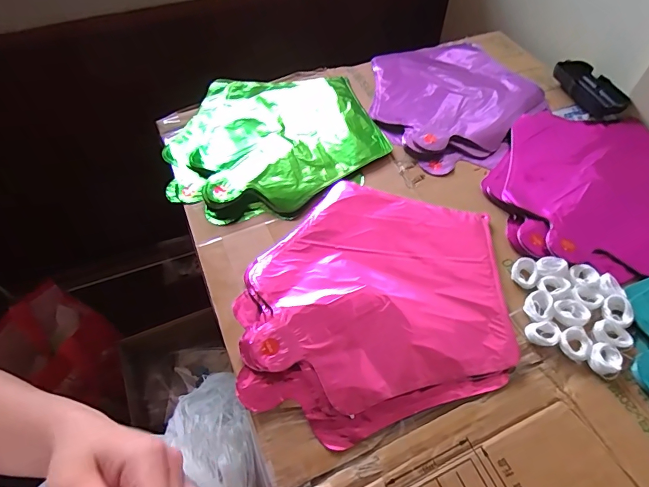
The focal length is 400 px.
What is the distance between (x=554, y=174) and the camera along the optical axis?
1.537ft

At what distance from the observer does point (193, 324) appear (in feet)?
2.84

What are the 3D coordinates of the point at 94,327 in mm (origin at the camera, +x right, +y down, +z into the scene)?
(-479, 176, 836)

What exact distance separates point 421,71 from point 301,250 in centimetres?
36.5

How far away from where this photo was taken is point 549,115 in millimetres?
549

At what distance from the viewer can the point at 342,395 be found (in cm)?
32.5

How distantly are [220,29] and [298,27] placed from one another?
202 mm

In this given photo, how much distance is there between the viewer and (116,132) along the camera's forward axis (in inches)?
40.63

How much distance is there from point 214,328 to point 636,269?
74.2 cm

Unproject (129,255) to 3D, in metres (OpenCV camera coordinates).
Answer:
(-0.644, 0.041, 1.325)

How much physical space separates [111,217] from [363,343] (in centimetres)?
114.3

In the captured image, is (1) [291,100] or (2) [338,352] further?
(1) [291,100]

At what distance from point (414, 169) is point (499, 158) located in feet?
0.37

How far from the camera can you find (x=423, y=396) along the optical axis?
1.085 ft

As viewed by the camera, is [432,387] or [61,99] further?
[61,99]

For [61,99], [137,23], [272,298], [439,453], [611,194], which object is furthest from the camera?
[61,99]

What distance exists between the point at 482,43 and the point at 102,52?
75.1cm

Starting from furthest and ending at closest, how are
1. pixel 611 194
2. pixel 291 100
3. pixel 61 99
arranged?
pixel 61 99, pixel 291 100, pixel 611 194

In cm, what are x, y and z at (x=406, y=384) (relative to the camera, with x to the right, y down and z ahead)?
(6.7, 11.6, 33.0)

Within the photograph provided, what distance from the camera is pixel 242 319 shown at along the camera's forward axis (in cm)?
37.2

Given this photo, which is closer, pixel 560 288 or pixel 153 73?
pixel 560 288

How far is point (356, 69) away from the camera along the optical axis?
2.020 feet

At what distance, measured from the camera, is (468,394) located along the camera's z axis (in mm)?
331
